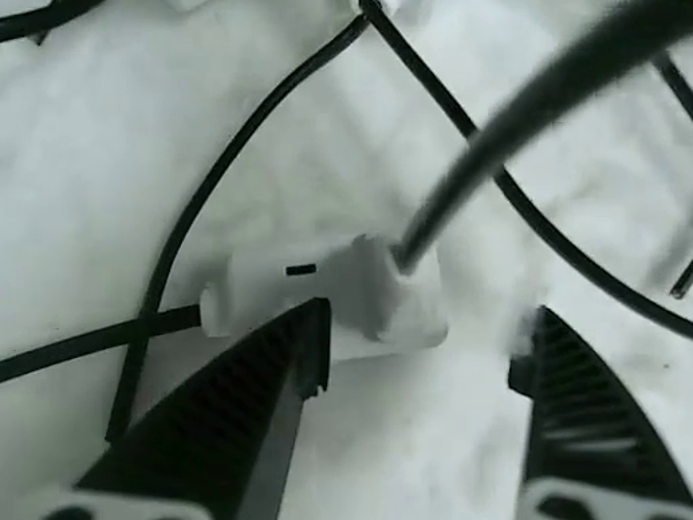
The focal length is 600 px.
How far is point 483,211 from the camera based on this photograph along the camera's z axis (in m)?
0.155

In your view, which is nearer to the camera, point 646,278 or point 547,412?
point 547,412

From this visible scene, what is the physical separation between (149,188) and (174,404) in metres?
0.079

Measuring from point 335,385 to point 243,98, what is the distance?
8.1 centimetres

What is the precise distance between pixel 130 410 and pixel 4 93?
95 millimetres

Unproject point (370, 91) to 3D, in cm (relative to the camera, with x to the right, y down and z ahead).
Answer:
(0.7, -4.6, 16.3)

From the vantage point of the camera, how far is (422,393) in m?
0.148

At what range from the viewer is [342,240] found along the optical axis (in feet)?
0.455

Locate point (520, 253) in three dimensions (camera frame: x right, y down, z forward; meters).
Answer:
(0.044, -0.002, 0.152)

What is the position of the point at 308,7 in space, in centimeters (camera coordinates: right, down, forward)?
(-1.1, -7.1, 16.9)

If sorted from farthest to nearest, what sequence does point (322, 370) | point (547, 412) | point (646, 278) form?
point (646, 278), point (322, 370), point (547, 412)

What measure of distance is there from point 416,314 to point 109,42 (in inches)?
4.62

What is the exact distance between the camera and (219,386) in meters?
0.105

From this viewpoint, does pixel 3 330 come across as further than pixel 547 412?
Yes

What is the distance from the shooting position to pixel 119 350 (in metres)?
0.155

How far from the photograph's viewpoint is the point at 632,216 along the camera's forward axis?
0.498 ft

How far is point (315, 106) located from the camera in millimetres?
164

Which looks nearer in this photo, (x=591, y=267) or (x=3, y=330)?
(x=591, y=267)

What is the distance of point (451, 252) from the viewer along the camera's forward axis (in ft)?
0.504

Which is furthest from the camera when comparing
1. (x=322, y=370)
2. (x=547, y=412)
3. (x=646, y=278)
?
(x=646, y=278)

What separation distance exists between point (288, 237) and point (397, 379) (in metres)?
0.046

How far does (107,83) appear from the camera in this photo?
0.169 metres

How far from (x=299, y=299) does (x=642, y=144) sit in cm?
9.8
